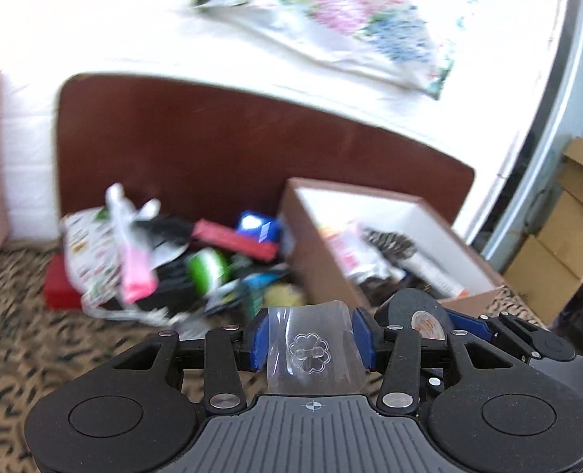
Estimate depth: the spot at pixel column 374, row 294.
0.358 m from the camera.

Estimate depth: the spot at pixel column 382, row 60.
0.403 m from the camera.

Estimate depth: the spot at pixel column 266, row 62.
0.375 m from the camera.

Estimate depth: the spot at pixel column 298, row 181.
0.464 m from the camera.

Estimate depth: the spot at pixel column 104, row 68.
0.287 m from the camera.

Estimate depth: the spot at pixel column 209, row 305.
0.348 m from the camera.

